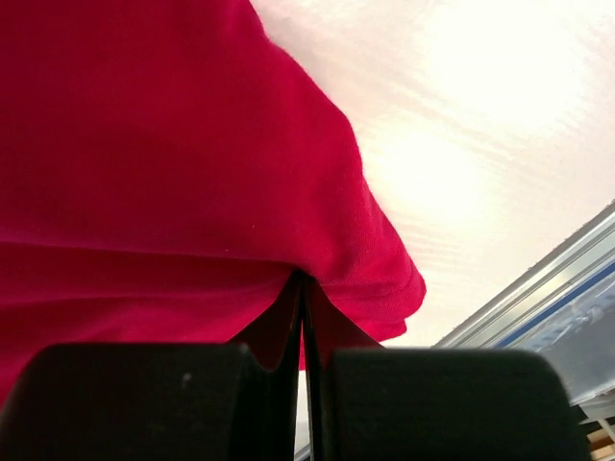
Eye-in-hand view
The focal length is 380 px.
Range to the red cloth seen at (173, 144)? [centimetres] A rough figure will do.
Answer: 10 centimetres
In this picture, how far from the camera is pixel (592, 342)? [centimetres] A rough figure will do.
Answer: 35 centimetres
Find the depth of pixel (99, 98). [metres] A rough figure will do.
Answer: 0.09 metres
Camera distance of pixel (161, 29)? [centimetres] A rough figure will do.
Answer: 8 centimetres
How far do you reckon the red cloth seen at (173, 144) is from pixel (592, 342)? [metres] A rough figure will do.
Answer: 0.42 metres
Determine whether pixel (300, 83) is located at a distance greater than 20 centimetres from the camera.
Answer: No
